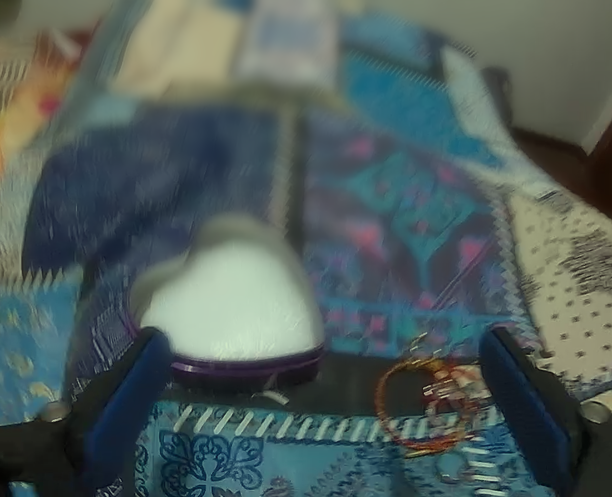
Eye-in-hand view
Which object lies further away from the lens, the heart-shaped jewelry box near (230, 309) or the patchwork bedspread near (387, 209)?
That's the patchwork bedspread.
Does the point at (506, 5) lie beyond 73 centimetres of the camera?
yes
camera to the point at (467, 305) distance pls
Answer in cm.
Close to 27.6 centimetres.
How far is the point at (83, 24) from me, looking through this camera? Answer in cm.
Roughly 116.3 centimetres.
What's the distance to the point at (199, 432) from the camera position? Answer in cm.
I'd estimate 16.8 centimetres.
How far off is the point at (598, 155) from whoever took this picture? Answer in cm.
The point at (598, 155) sits about 167.5 centimetres away.
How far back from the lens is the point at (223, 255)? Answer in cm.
21.9 centimetres or so.
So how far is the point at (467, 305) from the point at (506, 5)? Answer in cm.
Close to 158.2 centimetres.
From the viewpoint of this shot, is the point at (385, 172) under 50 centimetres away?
yes
